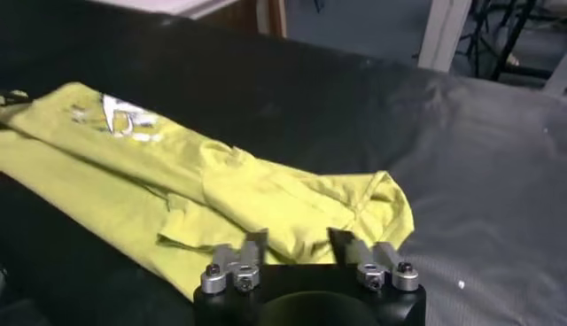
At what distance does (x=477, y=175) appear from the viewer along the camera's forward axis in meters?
0.35

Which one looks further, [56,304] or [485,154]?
[485,154]

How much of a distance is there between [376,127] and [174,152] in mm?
285

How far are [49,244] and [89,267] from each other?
0.212 feet

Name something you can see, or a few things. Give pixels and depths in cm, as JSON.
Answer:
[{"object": "crumpled cloth", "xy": [283, 199], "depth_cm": 30.8}]

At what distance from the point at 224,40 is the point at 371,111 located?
0.41m

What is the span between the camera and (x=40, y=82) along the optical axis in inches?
22.79

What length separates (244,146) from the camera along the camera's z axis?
0.41 m

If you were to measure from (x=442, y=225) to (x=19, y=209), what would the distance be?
0.49 meters

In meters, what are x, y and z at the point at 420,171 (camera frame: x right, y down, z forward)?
(0.168, 0.004, 0.360)

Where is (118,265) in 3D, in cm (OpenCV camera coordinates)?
(-16.8, 9.8, 29.2)

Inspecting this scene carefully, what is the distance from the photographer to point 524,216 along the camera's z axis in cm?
30.8

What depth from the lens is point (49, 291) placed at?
0.915ft

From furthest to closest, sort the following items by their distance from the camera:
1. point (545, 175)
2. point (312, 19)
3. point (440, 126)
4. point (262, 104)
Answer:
point (312, 19), point (262, 104), point (440, 126), point (545, 175)

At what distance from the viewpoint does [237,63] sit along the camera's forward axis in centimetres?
58.9

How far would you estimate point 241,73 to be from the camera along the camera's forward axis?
0.56 metres

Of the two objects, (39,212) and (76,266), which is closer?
(76,266)

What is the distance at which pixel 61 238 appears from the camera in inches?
12.50
